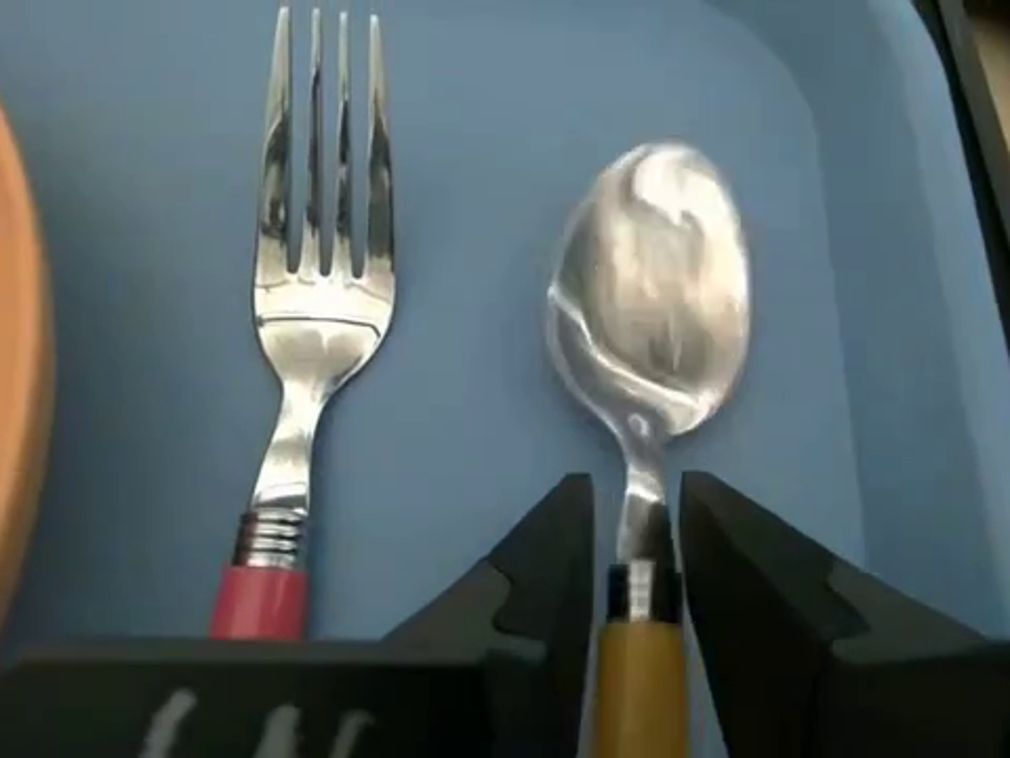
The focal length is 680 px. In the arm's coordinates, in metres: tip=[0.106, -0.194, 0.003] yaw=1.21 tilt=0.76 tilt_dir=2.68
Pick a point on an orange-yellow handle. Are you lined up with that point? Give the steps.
Orange-yellow handle: at (642, 685)
Where the gripper would land if lowered vertically: (630, 496)
Offset right in the image ~ 0.000 m
Offset up in the image ~ -0.028 m
Image right, in the arm's axes = (cos(yaw), sin(yaw)) = (cos(1.21), sin(1.21)) = (0.353, 0.936)
Image up, in the arm's axes = (-sin(yaw), cos(yaw)) = (-0.936, 0.353)
Move = offset right * image right + offset up * image up = 0.000 * (0.353, 0.936) + (-0.028) * (-0.936, 0.353) = (0.026, -0.010) m
Target = tip + move = (0.106, -0.194) + (0.026, -0.010) = (0.132, -0.204) m
Distance to move = sqrt(0.026**2 + (-0.010)**2) = 0.028 m
Lined up (within 0.02 m)? 0.028 >= 0.02, so no
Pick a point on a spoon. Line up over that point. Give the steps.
Spoon: at (653, 295)
Where the gripper would land if lowered vertically: (630, 496)
Offset right in the image ~ 0.003 m
Offset up in the image ~ 0.031 m
Image right, in the arm's axes = (cos(yaw), sin(yaw)) = (cos(1.21), sin(1.21)) = (0.353, 0.936)
Image up, in the arm's axes = (-sin(yaw), cos(yaw)) = (-0.936, 0.353)
Move = offset right * image right + offset up * image up = 0.003 * (0.353, 0.936) + 0.031 * (-0.936, 0.353) = (-0.028, 0.014) m
Target = tip + move = (0.106, -0.194) + (-0.028, 0.014) = (0.078, -0.180) m
Distance to move = sqrt((-0.028)**2 + 0.014**2) = 0.031 m
Lined up before the move (within 0.02 m)? 0.031 >= 0.02, so no
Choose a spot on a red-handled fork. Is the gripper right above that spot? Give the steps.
Red-handled fork: at (312, 316)
Where the gripper would land if lowered vertically: (630, 496)
Offset right in the image ~ -0.054 m
Offset up in the image ~ 0.031 m
Image right, in the arm's axes = (cos(yaw), sin(yaw)) = (cos(1.21), sin(1.21)) = (0.353, 0.936)
Image up, in the arm's axes = (-sin(yaw), cos(yaw)) = (-0.936, 0.353)
Move = offset right * image right + offset up * image up = -0.054 * (0.353, 0.936) + 0.031 * (-0.936, 0.353) = (-0.048, -0.040) m
Target = tip + move = (0.106, -0.194) + (-0.048, -0.040) = (0.058, -0.234) m
Distance to move = sqrt((-0.048)**2 + (-0.040)**2) = 0.062 m
Lined up (within 0.02 m)? 0.062 >= 0.02, so no
